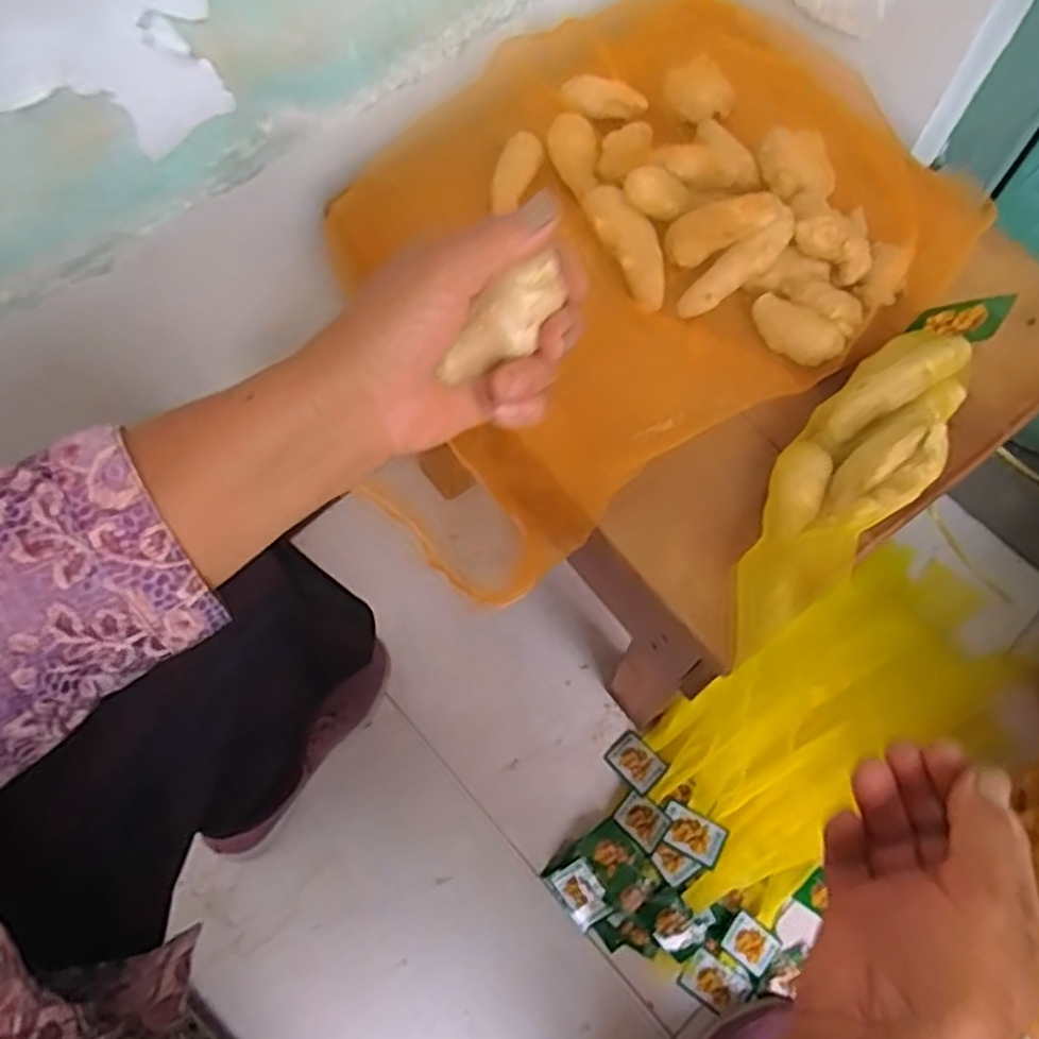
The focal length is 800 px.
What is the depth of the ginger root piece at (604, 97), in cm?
57.7
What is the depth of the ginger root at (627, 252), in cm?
51.1
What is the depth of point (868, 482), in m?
0.411
